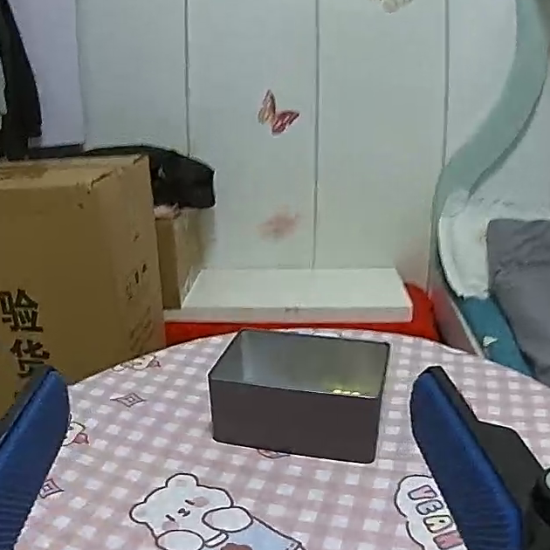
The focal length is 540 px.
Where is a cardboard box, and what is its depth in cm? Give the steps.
Location: (178, 229)
Opposite edges: (176, 211), (185, 298)
Apparent size = √((185 - 176)² + (298 - 211)²) = 87 px
Real size ≈ 24.4 cm
Distance = focal length × real size / apparent size = 540 × 24.4 / 87 = 151.4 cm
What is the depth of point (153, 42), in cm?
157.3
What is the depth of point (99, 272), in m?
1.02
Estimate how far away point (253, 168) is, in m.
1.65
